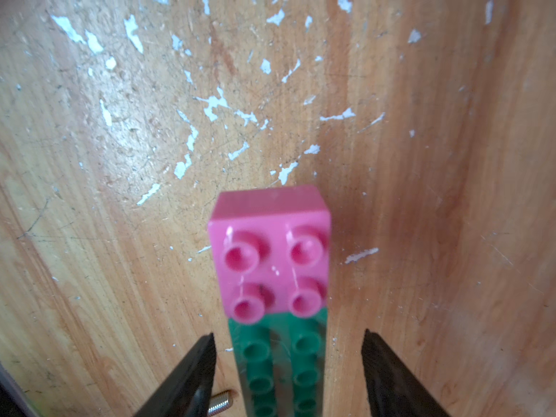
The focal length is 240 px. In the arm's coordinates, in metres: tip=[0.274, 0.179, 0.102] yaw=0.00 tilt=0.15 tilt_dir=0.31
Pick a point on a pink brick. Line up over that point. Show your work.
Pink brick: pixel (272, 256)
Where the gripper would land: (291, 347)
Gap right in the picture ≈ -0.007 m
Gap up in the picture ≈ 0.047 m
Picture right, in the arm's axes = (cos(yaw), sin(yaw)) = (cos(0.00), sin(0.00)) = (1.000, 0.000)
Picture up, in the arm's axes = (-sin(yaw), cos(yaw)) = (0.000, 1.000)
Move = gap right × picture right + gap up × picture up = -0.007 × (1.000, 0.000) + 0.047 × (0.000, 1.000) = (-0.007, 0.047) m
Target = tip + move = (0.274, 0.179) + (-0.007, 0.047) = (0.267, 0.226) m
Length of the move = √((-0.007)² + 0.047²) = 0.048 m
Lined up before moving (within 0.02 m)? 0.048 ≥ 0.02, so no
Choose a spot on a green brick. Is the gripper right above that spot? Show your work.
Green brick: pixel (281, 374)
Where the gripper would land: (291, 347)
Gap right in the picture ≈ -0.005 m
Gap up in the picture ≈ 0.004 m
Picture right, in the arm's axes = (cos(yaw), sin(yaw)) = (cos(0.00), sin(0.00)) = (1.000, 0.000)
Picture up, in the arm's axes = (-sin(yaw), cos(yaw)) = (0.000, 1.000)
Move = gap right × picture right + gap up × picture up = -0.005 × (1.000, 0.000) + 0.004 × (0.000, 1.000) = (-0.005, 0.004) m
Target = tip + move = (0.274, 0.179) + (-0.005, 0.004) = (0.269, 0.183) m
Length of the move = √((-0.005)² + 0.004²) = 0.006 m
Lined up (within 0.02 m)? 0.006 < 0.02, so yes
